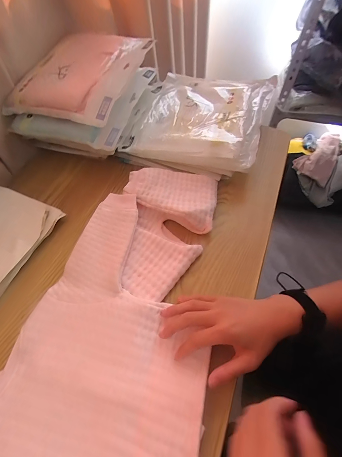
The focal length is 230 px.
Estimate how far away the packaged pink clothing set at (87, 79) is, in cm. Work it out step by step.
Edge pixels: (3, 113), (153, 40)
Actual size ≈ 38.3 cm
Size in the image = sqrt((153 - 3)^2 + (113 - 40)^2) = 167 px
Depth = focal length * actual size / size in the image = 230 * 38.3 / 167 = 52.7 cm
